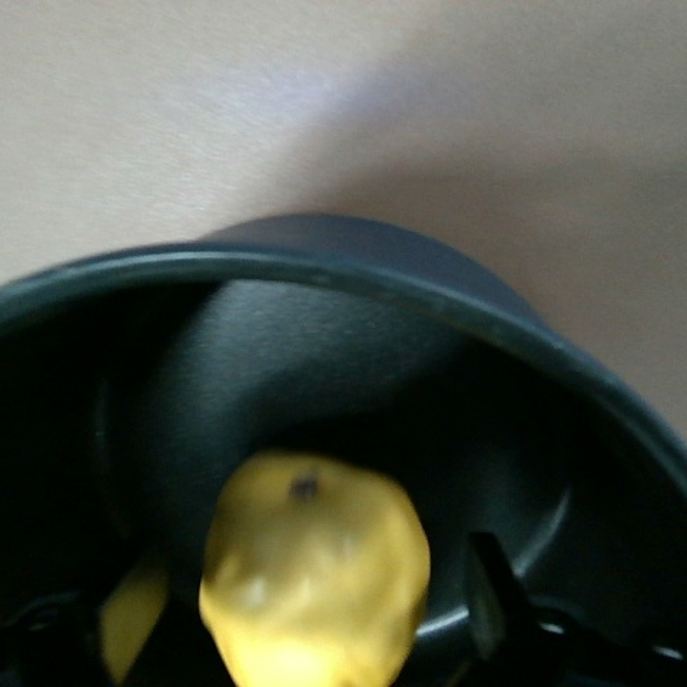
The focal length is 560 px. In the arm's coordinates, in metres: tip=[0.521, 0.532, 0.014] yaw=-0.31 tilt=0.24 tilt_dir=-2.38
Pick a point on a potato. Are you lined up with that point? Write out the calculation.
Potato: pixel (319, 566)
Spot straight below the gripper: (320, 547)
Gap right in the image ≈ 0.005 m
Gap up in the image ≈ 0.017 m, ignoring height (the point only appears below the landing spot because of the viewpoint)
Image right, in the arm's axes = (cos(yaw), sin(yaw)) = (cos(-0.31), sin(-0.31)) = (0.952, -0.305)
Image up, in the arm's axes = (-sin(yaw), cos(yaw)) = (0.305, 0.952)
Move = gap right · image right + gap up · image up = 0.005 · (0.952, -0.305) + 0.017 · (0.305, 0.952) = (0.010, 0.015) m
Target = tip + move = (0.521, 0.532) + (0.010, 0.015) = (0.531, 0.547) m
Length of the move = √(0.010² + 0.015²) = 0.018 m
Lined up (within 0.02 m)? 0.018 < 0.02, so yes
